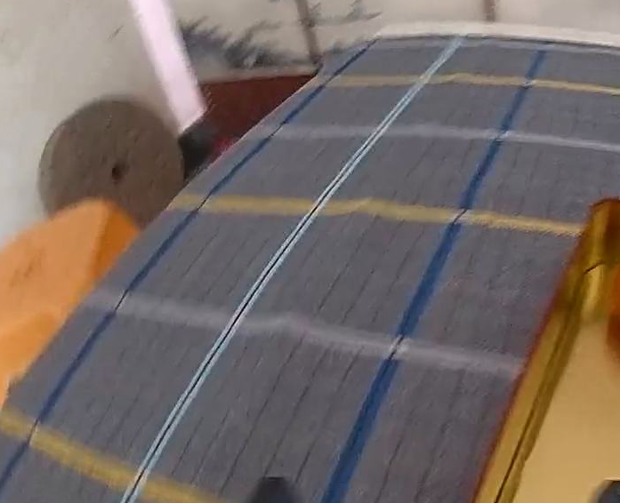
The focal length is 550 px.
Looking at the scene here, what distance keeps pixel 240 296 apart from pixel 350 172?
133 mm

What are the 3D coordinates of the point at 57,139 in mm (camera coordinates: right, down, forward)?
(-720, -332, 1407)

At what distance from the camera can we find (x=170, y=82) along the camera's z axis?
1.756 meters

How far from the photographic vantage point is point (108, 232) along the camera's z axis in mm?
829

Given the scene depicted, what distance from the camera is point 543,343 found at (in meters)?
0.190

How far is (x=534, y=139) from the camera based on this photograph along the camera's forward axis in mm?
385

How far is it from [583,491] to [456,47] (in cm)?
51.0

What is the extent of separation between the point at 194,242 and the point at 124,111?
133.4 centimetres

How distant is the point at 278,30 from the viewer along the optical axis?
145.1 centimetres

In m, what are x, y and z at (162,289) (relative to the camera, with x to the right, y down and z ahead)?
(-0.100, 0.022, 0.361)

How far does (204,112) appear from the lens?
5.978 feet

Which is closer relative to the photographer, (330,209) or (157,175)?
(330,209)

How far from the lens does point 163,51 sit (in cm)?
167.8

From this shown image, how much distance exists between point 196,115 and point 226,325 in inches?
64.17

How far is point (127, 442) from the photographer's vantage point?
270mm

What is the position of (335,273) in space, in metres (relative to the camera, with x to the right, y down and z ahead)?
(0.015, 0.013, 0.322)

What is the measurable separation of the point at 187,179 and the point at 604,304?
1697 mm

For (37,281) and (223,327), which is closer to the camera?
(223,327)

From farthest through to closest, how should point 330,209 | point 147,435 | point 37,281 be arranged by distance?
point 37,281, point 330,209, point 147,435

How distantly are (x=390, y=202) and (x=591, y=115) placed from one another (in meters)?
0.192

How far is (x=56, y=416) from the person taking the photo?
0.302 metres

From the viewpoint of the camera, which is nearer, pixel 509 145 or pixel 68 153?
pixel 509 145

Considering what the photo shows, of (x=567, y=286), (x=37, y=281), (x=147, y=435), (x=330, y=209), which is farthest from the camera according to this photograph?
(x=37, y=281)
